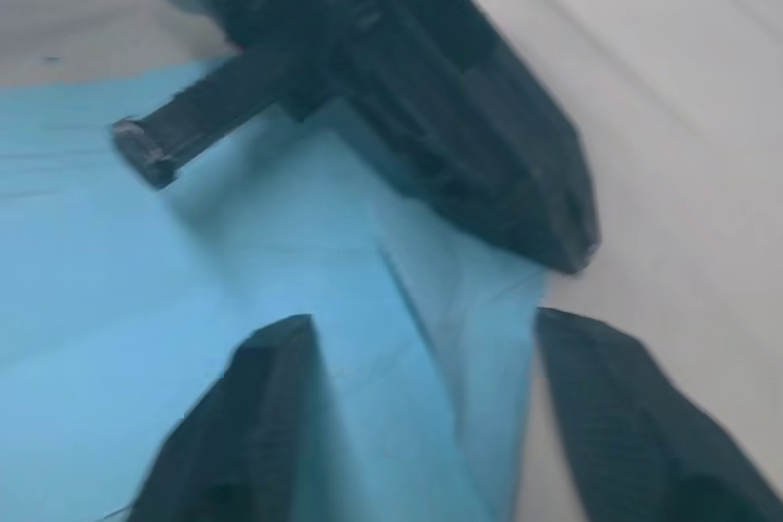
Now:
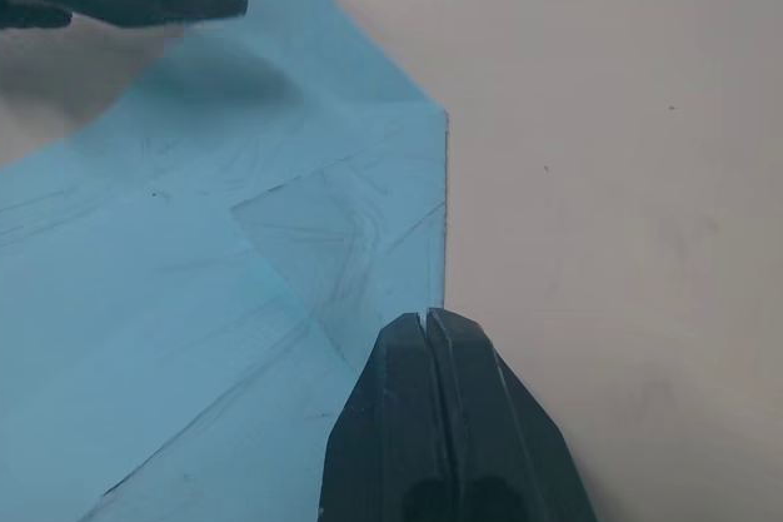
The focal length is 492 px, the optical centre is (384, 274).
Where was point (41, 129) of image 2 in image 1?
[148, 44]
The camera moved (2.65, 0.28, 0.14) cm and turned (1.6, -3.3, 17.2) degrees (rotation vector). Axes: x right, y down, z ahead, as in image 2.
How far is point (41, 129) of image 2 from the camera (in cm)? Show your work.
Match in image 1: (148, 44)
Lens distortion: small
Corrected for the turn = (148, 44) rotated by (-1.6, 3.3, -17.2) degrees = (131, 139)
Shift in x = 131 - 41 = 90 px
Pixels from centre = 131 - 384 = -253 px
Depth = (focal length * move right - pixels from centre * move ahead) / shift = (492 * 2.65 - (-253) * 0.14) / 90 = (1303.8 - (-35.42)) / 90 = 1339.22 / 90 = 14.9 cm
